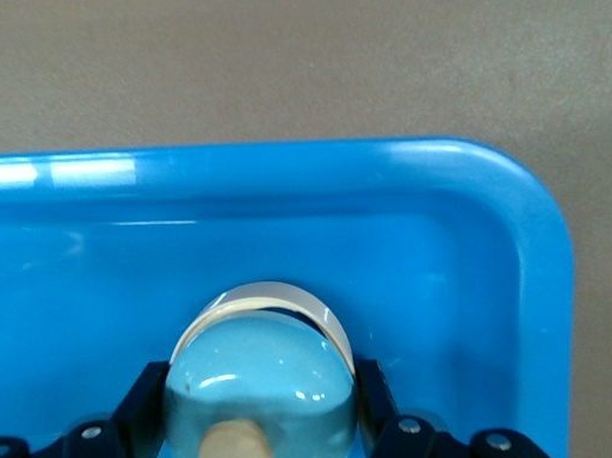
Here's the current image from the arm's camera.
The estimated distance from the spot at x=378, y=356 to the light blue bell at pixel x=266, y=384 is 5.2 centimetres.
Between the tray floor at pixel x=51, y=305 and the light blue bell at pixel x=266, y=384, the one that comes first in depth is the light blue bell.
In this image, the depth of the spot at x=459, y=360 is roughly 15.4 centimetres.
The spot at x=271, y=85 appears at a camera distance of 15.2 centimetres.
